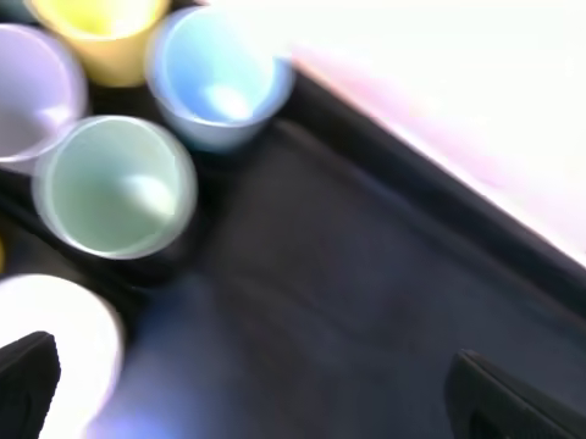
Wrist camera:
* **the black tray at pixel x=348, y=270 left or right of hand:** right
* **TCP to the black tray along tool axis:** 18.7 cm
